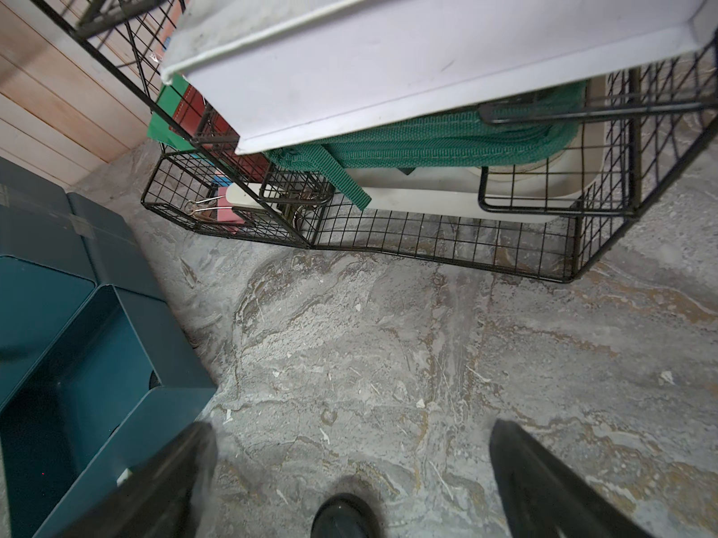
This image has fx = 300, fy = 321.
Q: Depth to pixel (332, 21), please. No need to be exact.
A: Around 95 mm.
Q: Pixel (218, 364) is how far from pixel (305, 123)? No need to be exact.
A: Around 259 mm.
Q: Let me know the depth of pixel (488, 494). No need to be exact.
A: Around 192 mm.
Q: please estimate depth for pixel (593, 495)
No need to be exact.
A: Around 65 mm.
Q: What's the distance from my viewpoint to pixel (328, 37)? No need to be exact.
A: Around 100 mm.
Q: Tell me how far into the scene pixel (361, 339) sits, measured from the camera. No need to be exact.
A: Around 257 mm.
